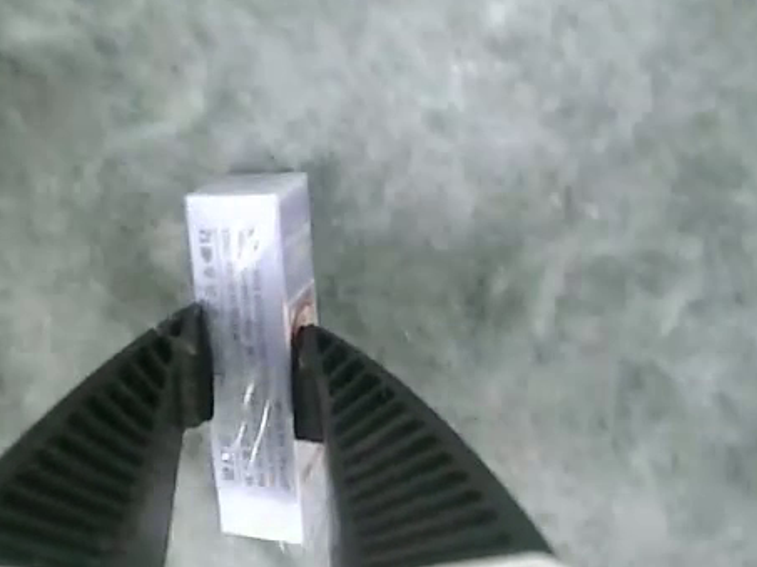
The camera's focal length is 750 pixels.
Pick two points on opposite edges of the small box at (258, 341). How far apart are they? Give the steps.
Actual span ≈ 6.2 cm
Edge pixels: (244, 174), (275, 541)
Span in pixels = √((275 − 244)² + (541 − 174)²) = 368 px
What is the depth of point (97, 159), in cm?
12.8
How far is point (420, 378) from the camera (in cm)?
13.9
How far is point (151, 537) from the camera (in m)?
0.096
